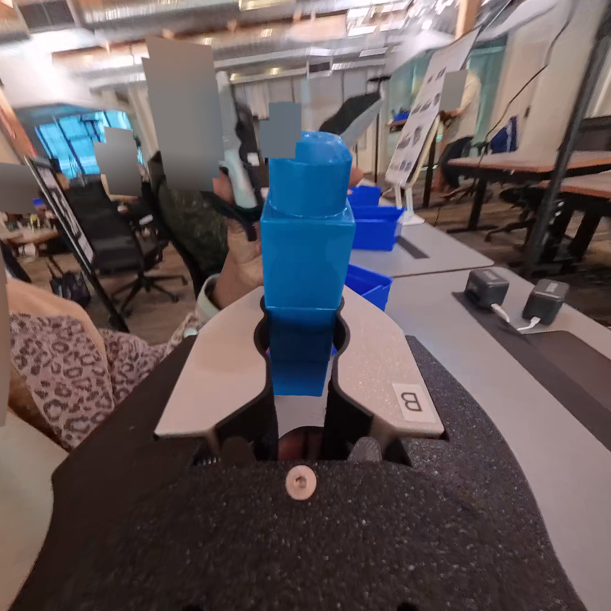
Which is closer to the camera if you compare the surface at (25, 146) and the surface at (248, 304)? The surface at (248, 304), by the look of it.
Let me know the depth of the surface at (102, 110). The camera is 16.3 ft from the surface at (102, 110).
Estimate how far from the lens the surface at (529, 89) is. Looks like 14.1 ft.
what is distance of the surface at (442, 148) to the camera Maybe 12.4 ft.
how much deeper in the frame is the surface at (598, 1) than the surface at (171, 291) Approximately 3.3 ft.
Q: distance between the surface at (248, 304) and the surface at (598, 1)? Looks like 21.9 ft.
